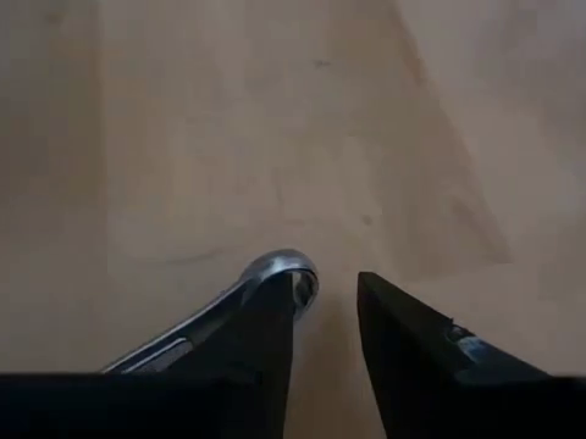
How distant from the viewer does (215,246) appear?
0.117 m

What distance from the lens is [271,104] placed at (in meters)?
0.141

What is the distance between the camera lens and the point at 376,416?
4.22 inches

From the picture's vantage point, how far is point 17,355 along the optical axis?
0.312ft

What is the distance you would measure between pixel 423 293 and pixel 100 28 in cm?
14.3

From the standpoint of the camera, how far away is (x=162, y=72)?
13.6cm

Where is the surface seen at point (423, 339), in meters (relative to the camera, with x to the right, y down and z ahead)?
(0.022, 0.021, 0.068)

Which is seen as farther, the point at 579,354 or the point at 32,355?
the point at 579,354

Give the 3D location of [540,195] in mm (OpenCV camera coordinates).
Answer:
(94, -9, 152)

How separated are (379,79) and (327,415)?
12.2 cm

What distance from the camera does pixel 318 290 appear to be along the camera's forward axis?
117 mm

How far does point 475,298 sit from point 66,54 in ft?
0.519

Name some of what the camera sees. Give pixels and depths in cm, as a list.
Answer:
- small silver wrench (283,261): 11.5 cm

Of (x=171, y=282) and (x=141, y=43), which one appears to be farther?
(x=141, y=43)

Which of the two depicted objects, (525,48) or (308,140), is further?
(525,48)

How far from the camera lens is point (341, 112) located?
14.6 centimetres

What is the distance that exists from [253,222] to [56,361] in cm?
6.3

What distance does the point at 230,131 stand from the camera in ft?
0.436
